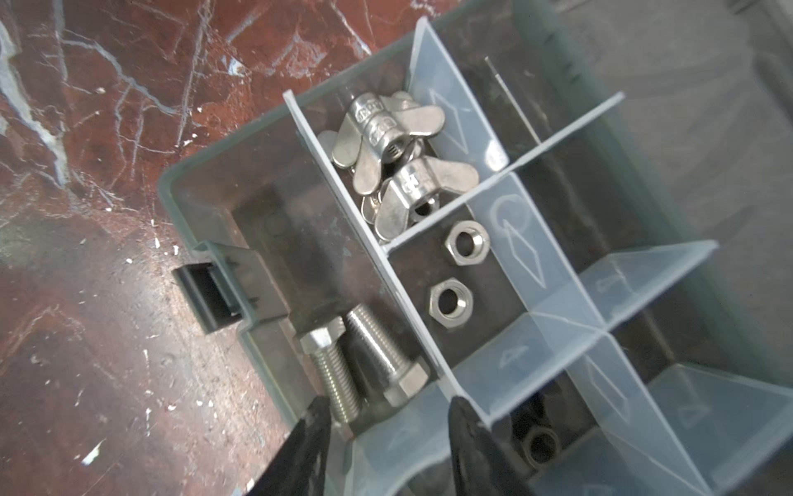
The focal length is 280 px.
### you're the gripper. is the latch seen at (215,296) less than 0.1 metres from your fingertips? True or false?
true

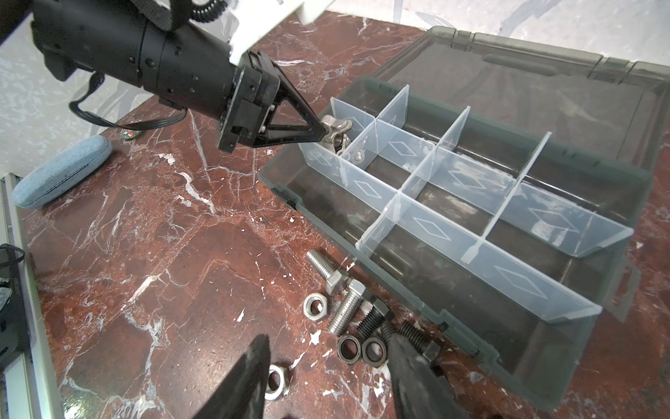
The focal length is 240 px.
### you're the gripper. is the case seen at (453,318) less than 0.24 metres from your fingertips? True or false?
true

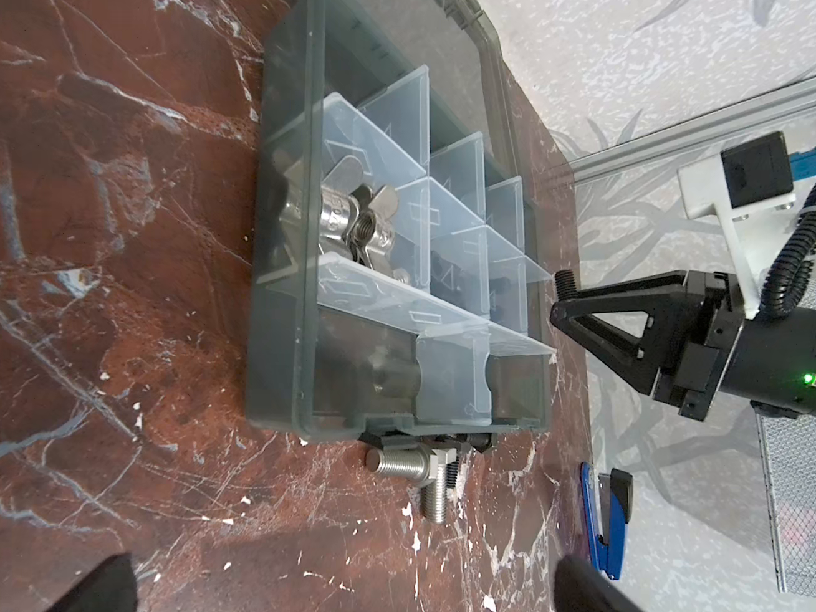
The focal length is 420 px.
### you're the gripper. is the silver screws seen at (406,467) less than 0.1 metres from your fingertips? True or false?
false

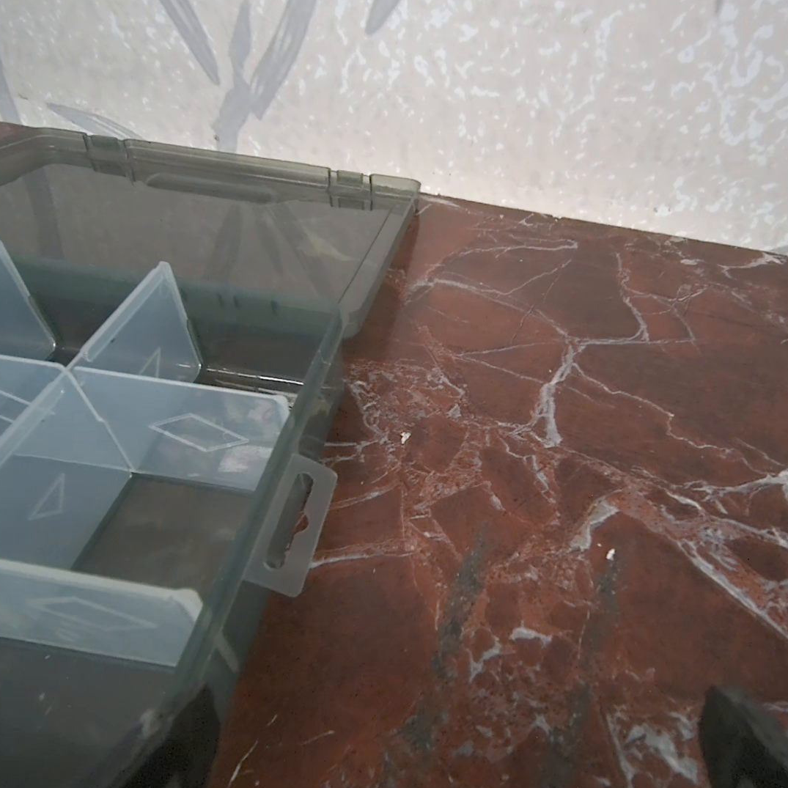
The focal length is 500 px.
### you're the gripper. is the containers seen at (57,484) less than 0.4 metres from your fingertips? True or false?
true

